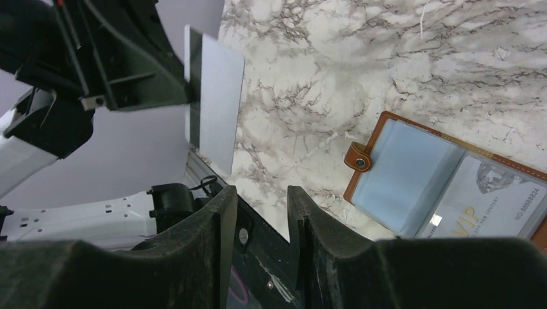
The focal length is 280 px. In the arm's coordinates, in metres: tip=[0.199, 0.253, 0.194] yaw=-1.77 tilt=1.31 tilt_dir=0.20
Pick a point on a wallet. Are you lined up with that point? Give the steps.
Wallet: pixel (439, 189)
Where the gripper would land if lowered straight down: (423, 199)
Gap right in the picture ≈ 0.015 m
Gap up in the picture ≈ 0.008 m
Picture right, in the arm's axes = (cos(yaw), sin(yaw)) = (cos(-1.77), sin(-1.77)) = (-0.198, -0.980)
Picture up, in the arm's axes = (-sin(yaw), cos(yaw)) = (0.980, -0.198)
Move = gap right * picture right + gap up * picture up = 0.015 * (-0.198, -0.980) + 0.008 * (0.980, -0.198) = (0.005, -0.016) m
New position = tip + move = (0.199, 0.253) + (0.005, -0.016) = (0.204, 0.237) m
Length of the move = sqrt(0.005^2 + (-0.016)^2) = 0.017 m
Lined up (within 0.02 m)? 0.017 < 0.02, so yes
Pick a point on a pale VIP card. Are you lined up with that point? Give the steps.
Pale VIP card: pixel (491, 199)
Where the gripper would land if lowered straight down: (423, 199)
Gap right in the picture ≈ 0.049 m
Gap up in the picture ≈ -0.002 m
Picture right, in the arm's axes = (cos(yaw), sin(yaw)) = (cos(-1.77), sin(-1.77)) = (-0.198, -0.980)
Picture up, in the arm's axes = (-sin(yaw), cos(yaw)) = (0.980, -0.198)
Move = gap right * picture right + gap up * picture up = 0.049 * (-0.198, -0.980) + (-0.002) * (0.980, -0.198) = (-0.012, -0.048) m
New position = tip + move = (0.199, 0.253) + (-0.012, -0.048) = (0.187, 0.205) m
Length of the move = sqrt((-0.012)^2 + (-0.048)^2) = 0.049 m
Lined up (within 0.02 m)? 0.049 >= 0.02, so no
